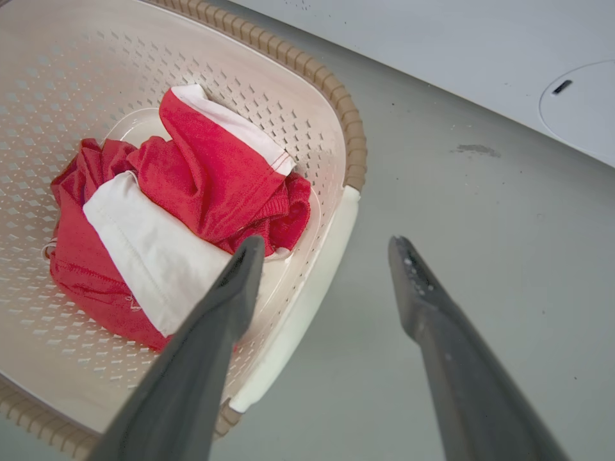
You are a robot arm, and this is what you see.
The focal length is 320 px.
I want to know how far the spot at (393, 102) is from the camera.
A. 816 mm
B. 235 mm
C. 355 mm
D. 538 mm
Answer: C.
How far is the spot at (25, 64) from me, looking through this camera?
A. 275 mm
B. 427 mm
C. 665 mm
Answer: A.
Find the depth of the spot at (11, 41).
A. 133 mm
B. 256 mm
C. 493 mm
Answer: B.
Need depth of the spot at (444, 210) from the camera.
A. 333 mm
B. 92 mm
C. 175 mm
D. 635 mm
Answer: A.
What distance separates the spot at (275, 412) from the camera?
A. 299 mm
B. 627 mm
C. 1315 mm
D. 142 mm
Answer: A.
